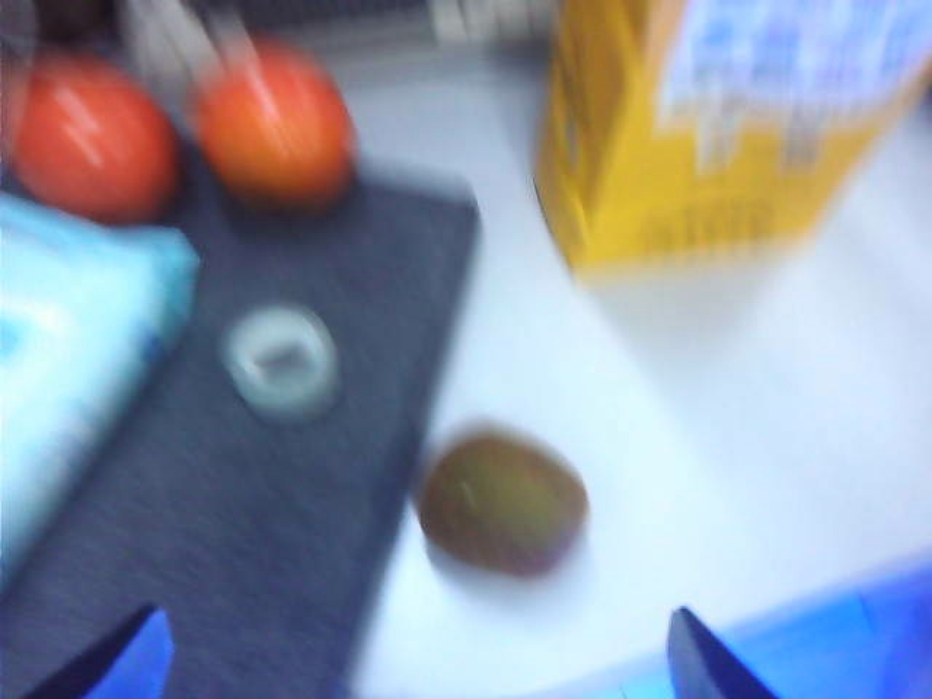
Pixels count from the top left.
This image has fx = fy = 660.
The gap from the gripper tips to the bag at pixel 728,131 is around 0.277m.
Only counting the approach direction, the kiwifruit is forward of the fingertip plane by 0.131m.
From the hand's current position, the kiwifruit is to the right.
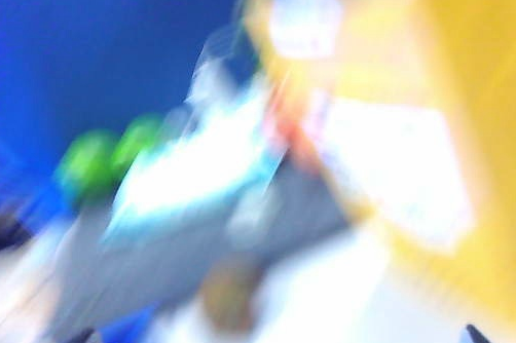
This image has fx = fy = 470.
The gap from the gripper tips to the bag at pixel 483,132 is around 0.165m.
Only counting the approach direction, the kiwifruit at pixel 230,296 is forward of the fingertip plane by 0.218m.
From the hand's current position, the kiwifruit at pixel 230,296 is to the left.
